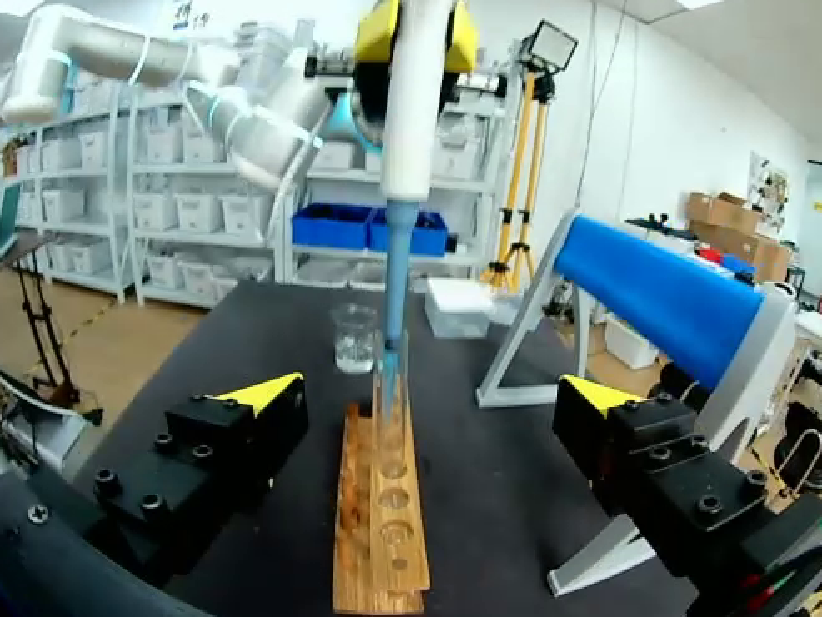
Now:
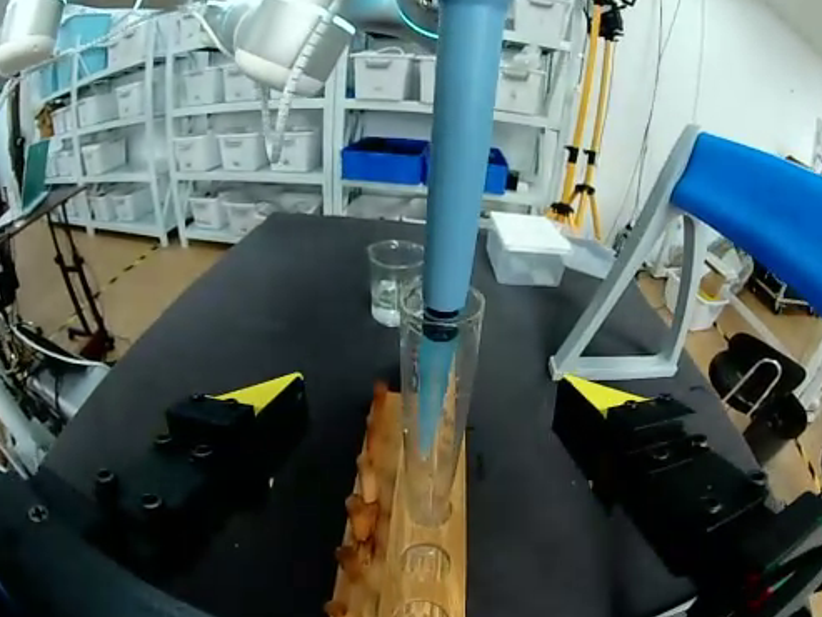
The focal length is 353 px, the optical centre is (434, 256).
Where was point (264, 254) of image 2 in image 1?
[238, 315]
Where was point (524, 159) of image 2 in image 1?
[462, 222]
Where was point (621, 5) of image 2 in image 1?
[553, 71]
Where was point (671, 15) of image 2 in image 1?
[604, 72]
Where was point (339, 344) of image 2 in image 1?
[312, 387]
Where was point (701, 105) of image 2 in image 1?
[633, 156]
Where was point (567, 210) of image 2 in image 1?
[503, 269]
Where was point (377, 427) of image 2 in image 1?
[350, 436]
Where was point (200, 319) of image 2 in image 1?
[195, 369]
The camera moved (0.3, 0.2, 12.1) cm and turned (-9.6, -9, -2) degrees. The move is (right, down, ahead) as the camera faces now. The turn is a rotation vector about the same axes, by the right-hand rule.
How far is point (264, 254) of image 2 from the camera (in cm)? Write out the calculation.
Match in image 1: (238, 315)
Lens distortion: too large to triangulate
Depth ≈ 52.1 cm
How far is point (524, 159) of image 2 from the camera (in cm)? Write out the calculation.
Match in image 1: (462, 222)
Lens distortion: small
With the camera's turn undone = (462, 222) rotated by (9.6, 9, 2) degrees = (523, 161)
Disparity in y = 161 - 159 = 2 px, too small to triangulate
Depth ≈ 221.4 cm
